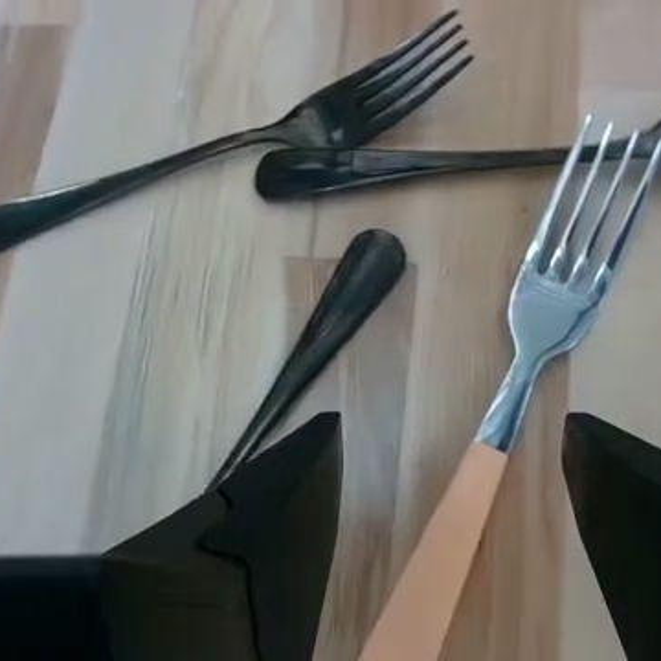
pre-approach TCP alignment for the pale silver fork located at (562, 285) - 34 mm to the right, then 14 mm up
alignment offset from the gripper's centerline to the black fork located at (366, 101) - 20 mm to the left, then 61 mm up
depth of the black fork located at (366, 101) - 179 mm
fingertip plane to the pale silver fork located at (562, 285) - 59 mm
